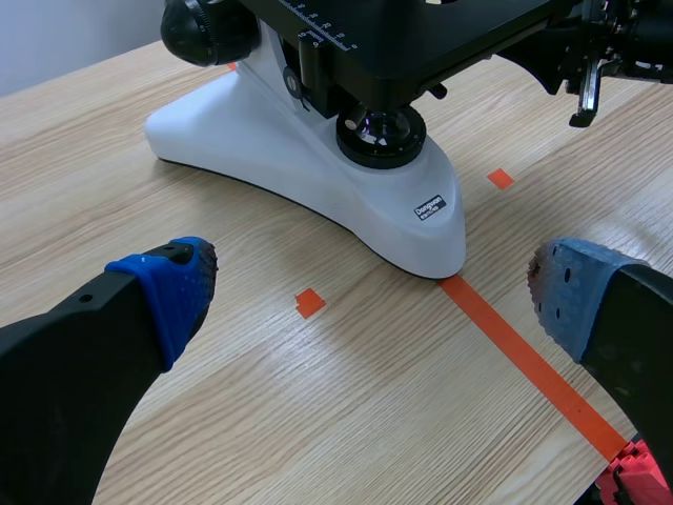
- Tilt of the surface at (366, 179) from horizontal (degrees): 31 degrees
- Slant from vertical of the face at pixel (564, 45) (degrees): 6 degrees
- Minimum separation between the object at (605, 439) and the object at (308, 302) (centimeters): 9cm
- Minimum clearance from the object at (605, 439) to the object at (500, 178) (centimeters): 11cm
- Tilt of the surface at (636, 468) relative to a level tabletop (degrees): 73 degrees
